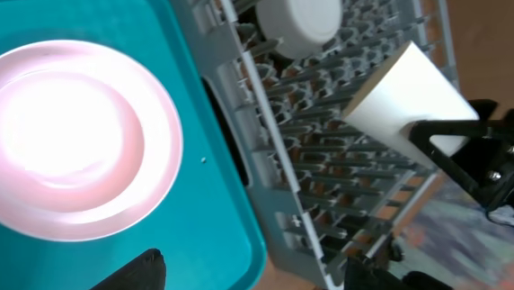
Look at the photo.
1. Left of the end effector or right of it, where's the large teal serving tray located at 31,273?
Left, judging by the image.
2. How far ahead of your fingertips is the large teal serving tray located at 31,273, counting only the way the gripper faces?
0.124 meters more.
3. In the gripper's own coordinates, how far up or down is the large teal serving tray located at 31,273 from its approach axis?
It's 0.141 meters down in the gripper's frame.
